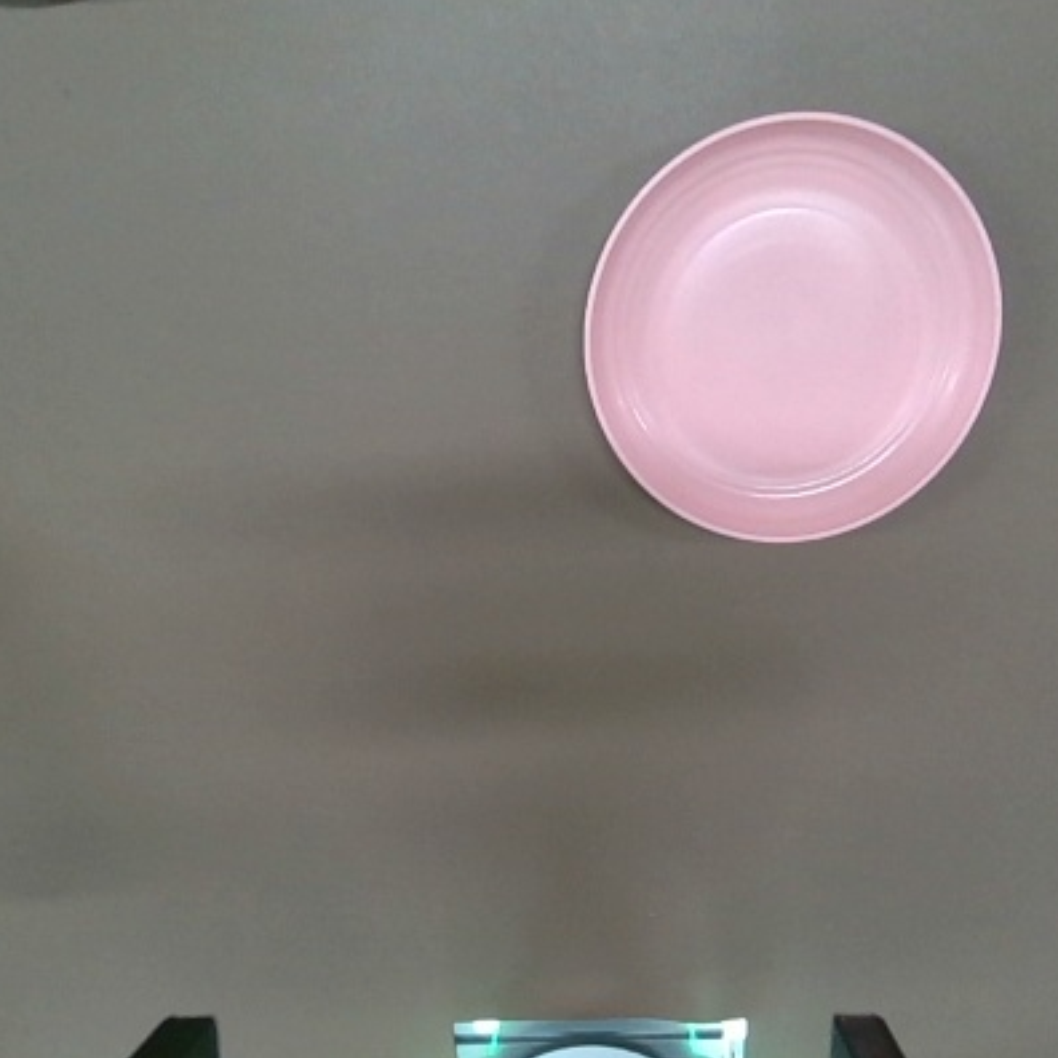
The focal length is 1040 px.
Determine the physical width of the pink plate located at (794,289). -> 20 cm.
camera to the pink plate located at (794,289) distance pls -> 50 cm.
